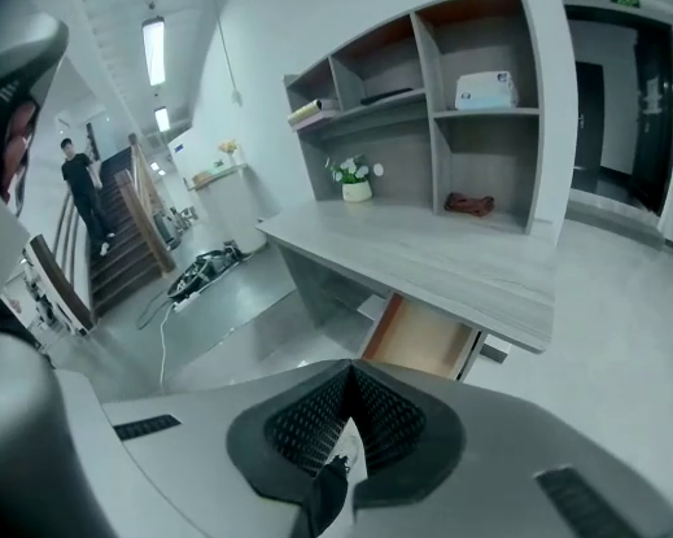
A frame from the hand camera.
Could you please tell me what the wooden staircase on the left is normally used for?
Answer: Walking between floors
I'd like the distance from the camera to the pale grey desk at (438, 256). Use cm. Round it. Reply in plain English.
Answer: About 51 centimeters from the camera.
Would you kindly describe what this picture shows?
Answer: A wide-angle view from a gripper shows a grey desk with shelves and an open drawer in a bright indoor space, with a person on a staircase in the background.
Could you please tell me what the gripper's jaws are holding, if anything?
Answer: Nothing that can be clearly seen
